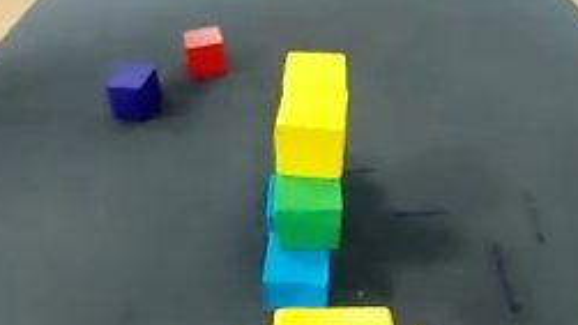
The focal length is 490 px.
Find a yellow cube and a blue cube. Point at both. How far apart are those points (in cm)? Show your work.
Yellow cube: at (309, 118), depth ≈ 20.9 cm
Blue cube: at (293, 275), depth ≈ 22.1 cm
Difference across the image ≈ 7.2 cm
Depth difference = 22.1 − 20.9 = 1.2 cm
Distance = √(difference across the image² + depth difference²) = √(7.2² + 1.2²) = 7.3 cm
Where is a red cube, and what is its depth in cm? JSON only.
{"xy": [208, 40], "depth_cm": 36.9}
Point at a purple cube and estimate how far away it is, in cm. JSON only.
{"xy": [137, 95], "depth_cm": 32.2}
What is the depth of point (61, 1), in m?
0.491
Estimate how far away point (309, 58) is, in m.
0.245
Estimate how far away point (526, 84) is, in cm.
40.6
